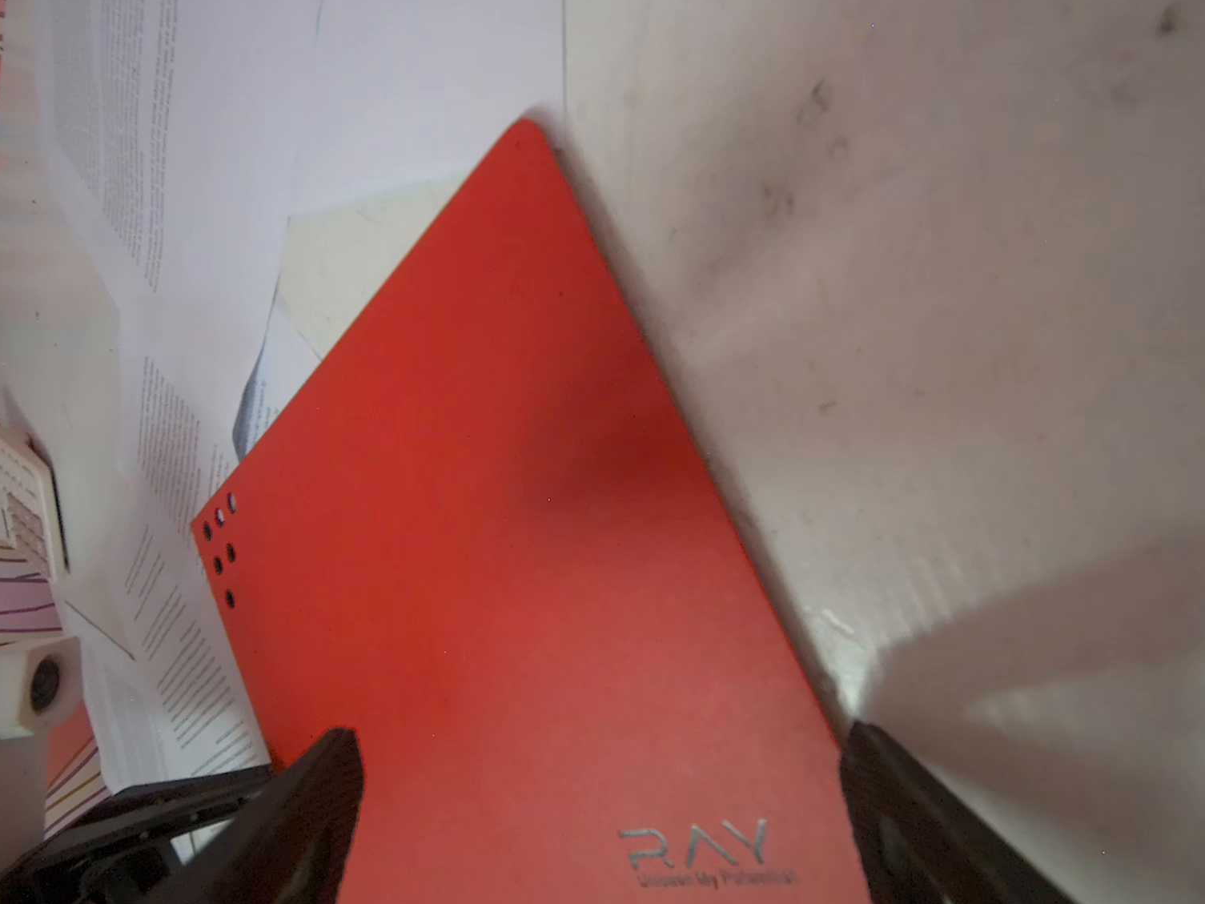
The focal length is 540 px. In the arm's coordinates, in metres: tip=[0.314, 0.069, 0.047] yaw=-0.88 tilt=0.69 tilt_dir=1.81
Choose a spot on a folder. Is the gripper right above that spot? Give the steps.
Folder: at (482, 576)
Spot straight below the gripper: (677, 668)
Gap right in the picture ≈ -0.060 m
Gap up in the picture ≈ 0.006 m
Picture right, in the arm's axes = (cos(yaw), sin(yaw)) = (cos(-0.88), sin(-0.88)) = (0.637, -0.771)
Picture up, in the arm's axes = (-sin(yaw), cos(yaw)) = (0.771, 0.637)
Move = gap right × picture right + gap up × picture up = -0.060 × (0.637, -0.771) + 0.006 × (0.771, 0.637) = (-0.034, 0.050) m
New position = tip + move = (0.314, 0.069) + (-0.034, 0.050) = (0.280, 0.119) m
Length of the move = √((-0.034)² + 0.050²) = 0.060 m
Lined up (within 0.02 m)? 0.060 ≥ 0.02, so no
